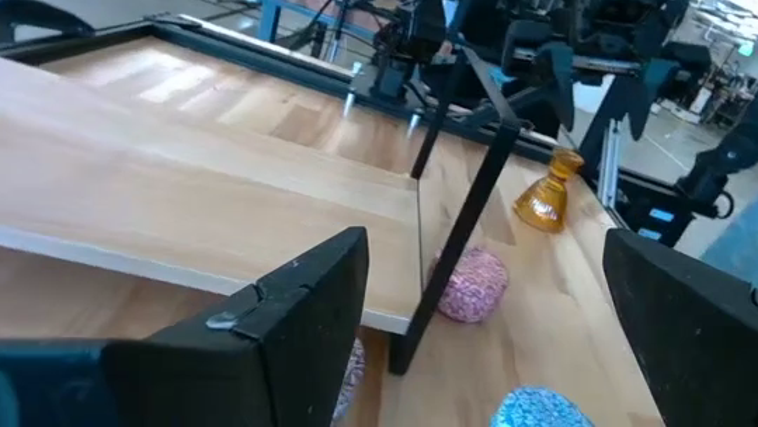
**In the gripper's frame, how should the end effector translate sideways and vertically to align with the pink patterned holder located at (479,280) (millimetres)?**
right: 13 mm and down: 134 mm

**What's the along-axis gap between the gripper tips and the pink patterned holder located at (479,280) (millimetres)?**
200 mm

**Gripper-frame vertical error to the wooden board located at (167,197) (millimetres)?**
down: 54 mm

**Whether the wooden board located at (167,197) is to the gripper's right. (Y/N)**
N

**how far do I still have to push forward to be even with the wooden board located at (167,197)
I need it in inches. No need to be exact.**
7 in

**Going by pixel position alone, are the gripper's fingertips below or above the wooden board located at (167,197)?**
below

